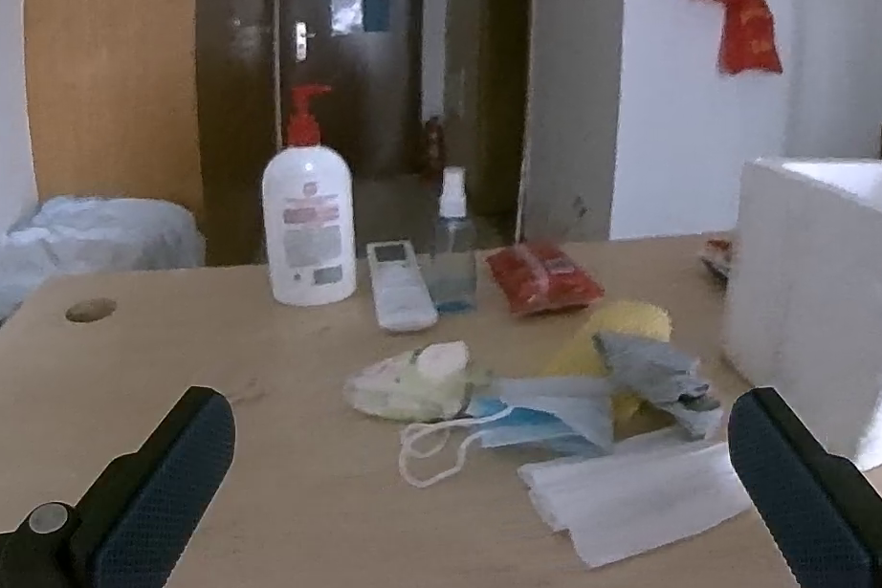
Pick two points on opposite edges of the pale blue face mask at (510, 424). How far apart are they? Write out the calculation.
Real size ≈ 13.2 cm
Edges: (401, 444), (610, 406)
Apparent size = √((610 - 401)² + (444 - 406)²) = 212 px
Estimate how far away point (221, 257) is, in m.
1.847
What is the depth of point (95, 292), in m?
0.522
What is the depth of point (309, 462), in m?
0.321
